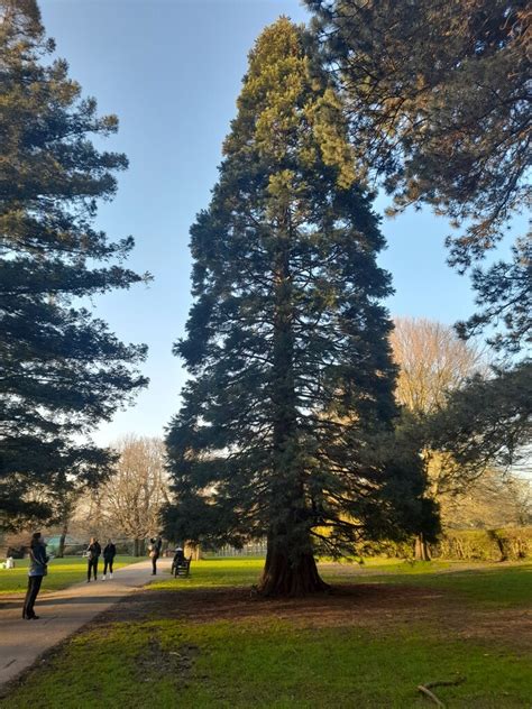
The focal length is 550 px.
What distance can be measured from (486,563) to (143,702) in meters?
23.3

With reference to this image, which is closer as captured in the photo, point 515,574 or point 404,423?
point 404,423

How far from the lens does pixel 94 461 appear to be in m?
13.2

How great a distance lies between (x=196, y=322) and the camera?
1677cm

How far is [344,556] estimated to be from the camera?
1407 cm

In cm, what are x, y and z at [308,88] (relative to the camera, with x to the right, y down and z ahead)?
(128, -808, 1655)

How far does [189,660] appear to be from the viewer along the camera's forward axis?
24.1 feet

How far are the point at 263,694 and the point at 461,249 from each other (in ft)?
25.2

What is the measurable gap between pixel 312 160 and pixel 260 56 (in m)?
4.98

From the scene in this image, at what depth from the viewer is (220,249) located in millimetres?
16484

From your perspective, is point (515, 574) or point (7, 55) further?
point (515, 574)

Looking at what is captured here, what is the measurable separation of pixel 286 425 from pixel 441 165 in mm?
7999

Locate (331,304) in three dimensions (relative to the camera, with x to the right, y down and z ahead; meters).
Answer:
(1.73, -1.32, 14.42)

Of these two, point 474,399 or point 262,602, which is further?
point 262,602

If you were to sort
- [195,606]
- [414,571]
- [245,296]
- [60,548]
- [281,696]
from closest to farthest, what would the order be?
[281,696] < [195,606] < [245,296] < [414,571] < [60,548]

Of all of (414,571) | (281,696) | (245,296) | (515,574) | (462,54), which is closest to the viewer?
(281,696)

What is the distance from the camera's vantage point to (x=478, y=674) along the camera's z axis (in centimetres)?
632

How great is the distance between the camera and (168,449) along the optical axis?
52.4 feet

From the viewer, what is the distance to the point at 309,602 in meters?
12.8

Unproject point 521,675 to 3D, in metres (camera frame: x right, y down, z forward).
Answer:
(2.92, 3.68, 6.25)

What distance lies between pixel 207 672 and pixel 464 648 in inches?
144

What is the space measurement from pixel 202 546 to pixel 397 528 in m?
5.03

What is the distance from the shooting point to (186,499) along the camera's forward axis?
14250 millimetres
